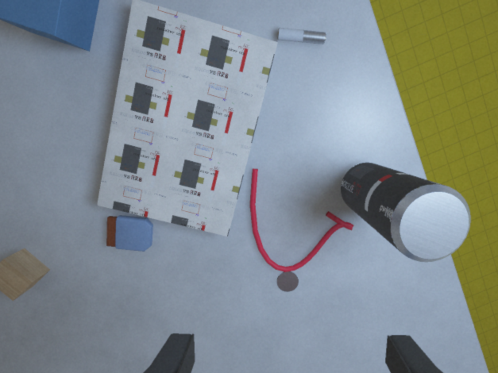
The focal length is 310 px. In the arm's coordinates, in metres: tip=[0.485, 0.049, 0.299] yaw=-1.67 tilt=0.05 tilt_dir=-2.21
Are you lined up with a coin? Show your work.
Coin: pixel (287, 281)
Going straight down, the gripper lands at: (270, 216)
Gap right in the image ≈ 0.020 m
Gap up in the image ≈ -0.073 m
Image right, in the arm's axes = (cos(yaw), sin(yaw)) = (cos(-1.67), sin(-1.67)) = (-0.099, -0.995)
Image up, in the arm's axes = (-sin(yaw), cos(yaw)) = (0.995, -0.099)
Move = gap right × image right + gap up × image up = 0.020 × (-0.099, -0.995) + (-0.073) × (0.995, -0.099) = (-0.075, -0.013) m
Target = tip + move = (0.485, 0.049) + (-0.075, -0.013) = (0.410, 0.036) m
Distance to move = √((-0.075)² + (-0.013)²) = 0.076 m
Lined up (within 0.02 m)? 0.076 ≥ 0.02, so no
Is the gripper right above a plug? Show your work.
Plug: pixel (129, 232)
Going straight down, the gripper lands at: (270, 216)
Gap right in the image ≈ -0.143 m
Gap up in the image ≈ -0.014 m
Image right, in the arm's axes = (cos(yaw), sin(yaw)) = (cos(-1.67), sin(-1.67)) = (-0.099, -0.995)
Image up, in the arm's axes = (-sin(yaw), cos(yaw)) = (0.995, -0.099)
Move = gap right × image right + gap up × image up = -0.143 × (-0.099, -0.995) + (-0.014) × (0.995, -0.099) = (0.000, 0.144) m
Target = tip + move = (0.485, 0.049) + (0.000, 0.144) = (0.485, 0.193) m
Distance to move = √(0.000² + 0.144²) = 0.144 m
Lined up (within 0.02 m)? 0.144 ≥ 0.02, so no
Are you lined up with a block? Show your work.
Block: pixel (50, 18)
Going straight down, the gripper lands at: (270, 216)
Gap right in the image ≈ -0.173 m
Gap up in the image ≈ 0.173 m
Image right, in the arm's axes = (cos(yaw), sin(yaw)) = (cos(-1.67), sin(-1.67)) = (-0.099, -0.995)
Image up, in the arm's axes = (-sin(yaw), cos(yaw)) = (0.995, -0.099)
Move = gap right × image right + gap up × image up = -0.173 × (-0.099, -0.995) + 0.173 × (0.995, -0.099) = (0.189, 0.155) m
Target = tip + move = (0.485, 0.049) + (0.189, 0.155) = (0.674, 0.204) m
Distance to move = √(0.189² + 0.155²) = 0.244 m
Lined up (within 0.02 m)? 0.244 ≥ 0.02, so no
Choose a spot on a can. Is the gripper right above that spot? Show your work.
Can: pixel (407, 210)
Going straight down, the gripper lands at: (270, 216)
Gap right in the image ≈ 0.081 m
Gap up in the image ≈ 0.043 m
Image right, in the arm's axes = (cos(yaw), sin(yaw)) = (cos(-1.67), sin(-1.67)) = (-0.099, -0.995)
Image up, in the arm's axes = (-sin(yaw), cos(yaw)) = (0.995, -0.099)
Move = gap right × image right + gap up × image up = 0.081 × (-0.099, -0.995) + 0.043 × (0.995, -0.099) = (0.035, -0.085) m
Target = tip + move = (0.485, 0.049) + (0.035, -0.085) = (0.520, -0.036) m
Distance to move = √(0.035² + (-0.085)²) = 0.092 m
Lined up (within 0.02 m)? 0.092 ≥ 0.02, so no
